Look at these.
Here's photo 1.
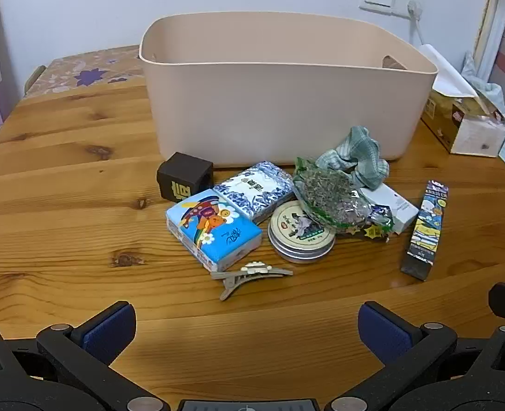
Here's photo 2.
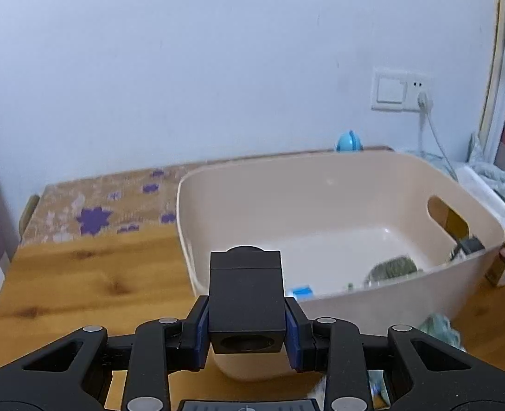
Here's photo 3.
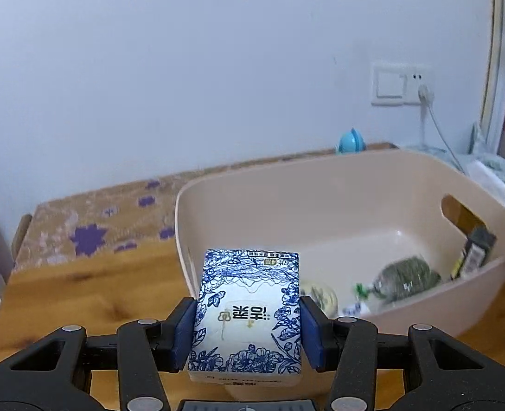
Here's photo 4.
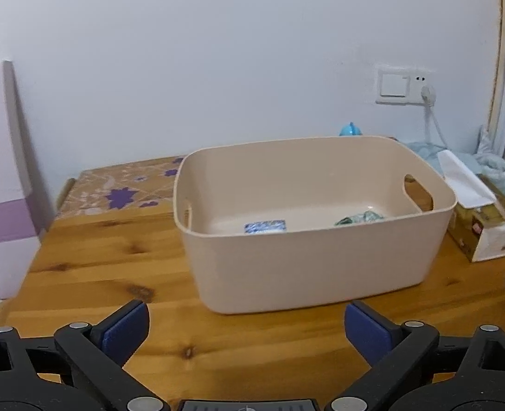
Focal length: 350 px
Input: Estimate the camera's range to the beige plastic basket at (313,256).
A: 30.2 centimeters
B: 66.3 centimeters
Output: A: 30.2 centimeters
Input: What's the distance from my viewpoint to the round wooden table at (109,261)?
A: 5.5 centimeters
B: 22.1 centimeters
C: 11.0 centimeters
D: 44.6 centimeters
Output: D: 44.6 centimeters
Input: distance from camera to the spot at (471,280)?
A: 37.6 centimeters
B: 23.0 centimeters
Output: A: 37.6 centimeters
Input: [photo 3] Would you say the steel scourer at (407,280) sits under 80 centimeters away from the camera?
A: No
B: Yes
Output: B: Yes
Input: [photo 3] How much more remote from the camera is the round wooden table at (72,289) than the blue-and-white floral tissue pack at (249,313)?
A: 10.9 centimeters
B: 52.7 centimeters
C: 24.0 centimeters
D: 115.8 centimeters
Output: C: 24.0 centimeters
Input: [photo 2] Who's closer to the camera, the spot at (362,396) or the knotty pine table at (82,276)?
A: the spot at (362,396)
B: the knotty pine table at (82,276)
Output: A: the spot at (362,396)
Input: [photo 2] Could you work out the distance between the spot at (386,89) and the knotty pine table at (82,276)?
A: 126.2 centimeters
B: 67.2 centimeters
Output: B: 67.2 centimeters
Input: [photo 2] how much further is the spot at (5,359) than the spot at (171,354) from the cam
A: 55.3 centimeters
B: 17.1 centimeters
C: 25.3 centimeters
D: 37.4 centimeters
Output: B: 17.1 centimeters
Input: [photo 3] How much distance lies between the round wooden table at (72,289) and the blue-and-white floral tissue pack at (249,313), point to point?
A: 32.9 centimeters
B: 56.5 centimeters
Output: A: 32.9 centimeters
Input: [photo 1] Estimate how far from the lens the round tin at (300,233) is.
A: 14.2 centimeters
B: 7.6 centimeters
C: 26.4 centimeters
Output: C: 26.4 centimeters
